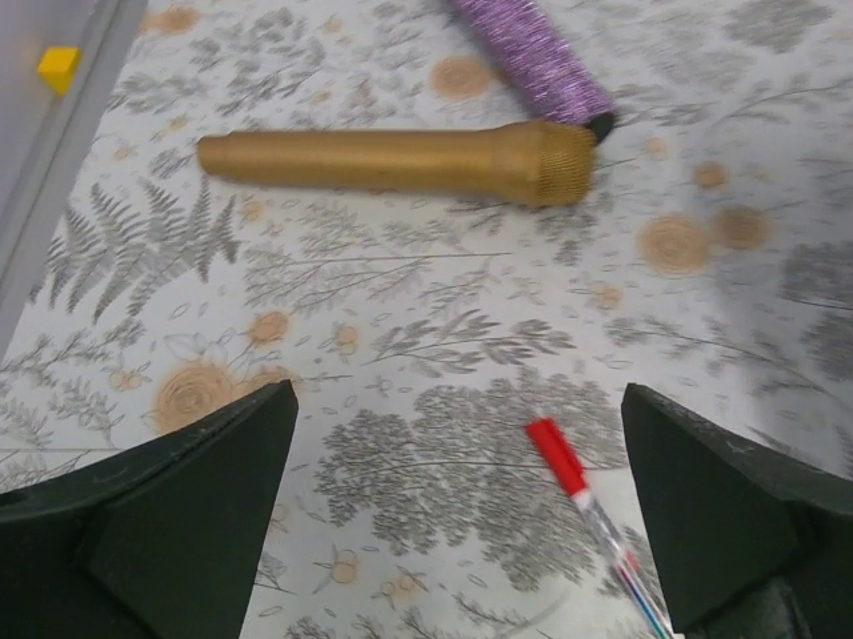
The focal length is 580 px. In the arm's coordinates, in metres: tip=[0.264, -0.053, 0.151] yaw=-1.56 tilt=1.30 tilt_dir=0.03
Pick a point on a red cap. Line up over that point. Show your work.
Red cap: pixel (553, 446)
Spot straight below the gripper: (474, 484)
Offset right in the picture ~ 0.039 m
Offset up in the picture ~ 0.017 m
Picture right, in the arm's axes = (cos(yaw), sin(yaw)) = (cos(-1.56), sin(-1.56)) = (0.011, -1.000)
Picture up, in the arm's axes = (-sin(yaw), cos(yaw)) = (1.000, 0.011)
Move = offset right * picture right + offset up * picture up = 0.039 * (0.011, -1.000) + 0.017 * (1.000, 0.011) = (0.017, -0.039) m
New position = tip + move = (0.264, -0.053) + (0.017, -0.039) = (0.281, -0.092) m
Length of the move = sqrt(0.017**2 + (-0.039)**2) = 0.043 m
Lined up already (within 0.02 m)? 0.043 >= 0.02, so no
